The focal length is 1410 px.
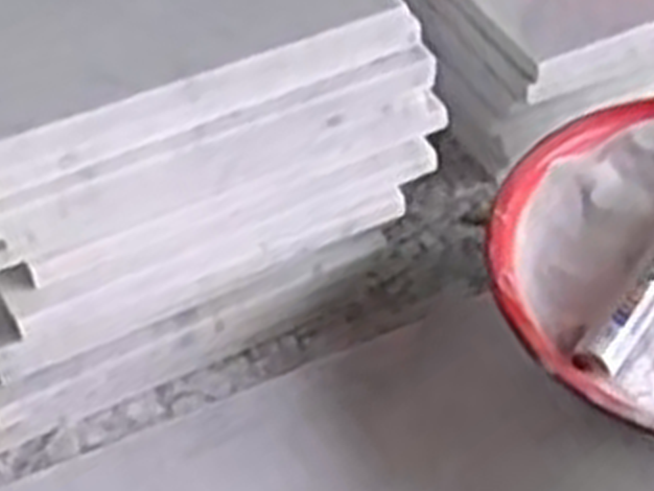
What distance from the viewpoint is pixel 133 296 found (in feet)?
1.520

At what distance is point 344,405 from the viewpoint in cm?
50.0

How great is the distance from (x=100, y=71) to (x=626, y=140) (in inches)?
7.93

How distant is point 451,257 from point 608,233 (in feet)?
0.276

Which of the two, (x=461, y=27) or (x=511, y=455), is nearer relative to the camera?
(x=511, y=455)

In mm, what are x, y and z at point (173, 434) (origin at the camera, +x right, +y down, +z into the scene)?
(-53, 65, 496)

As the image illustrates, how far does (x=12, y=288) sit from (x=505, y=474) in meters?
0.175

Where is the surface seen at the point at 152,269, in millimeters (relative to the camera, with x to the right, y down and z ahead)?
(-56, 8, 461)

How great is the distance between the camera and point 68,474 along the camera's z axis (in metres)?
0.486

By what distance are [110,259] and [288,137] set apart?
0.228ft

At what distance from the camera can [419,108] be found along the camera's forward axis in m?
0.489

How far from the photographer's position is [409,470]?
0.483m

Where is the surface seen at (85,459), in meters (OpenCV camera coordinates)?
(-0.082, 0.073, 0.491)

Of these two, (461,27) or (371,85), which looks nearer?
(371,85)

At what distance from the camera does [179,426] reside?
49.8 centimetres

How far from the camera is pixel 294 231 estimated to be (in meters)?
0.483

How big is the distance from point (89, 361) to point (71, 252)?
0.221 feet

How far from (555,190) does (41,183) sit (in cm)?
18.6

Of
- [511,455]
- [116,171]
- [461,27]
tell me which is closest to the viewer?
[116,171]

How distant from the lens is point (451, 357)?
515mm

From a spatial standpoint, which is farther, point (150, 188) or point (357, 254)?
point (357, 254)

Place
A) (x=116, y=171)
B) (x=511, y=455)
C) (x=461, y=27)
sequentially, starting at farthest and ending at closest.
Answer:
(x=461, y=27) > (x=511, y=455) > (x=116, y=171)

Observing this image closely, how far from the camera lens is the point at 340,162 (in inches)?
19.08
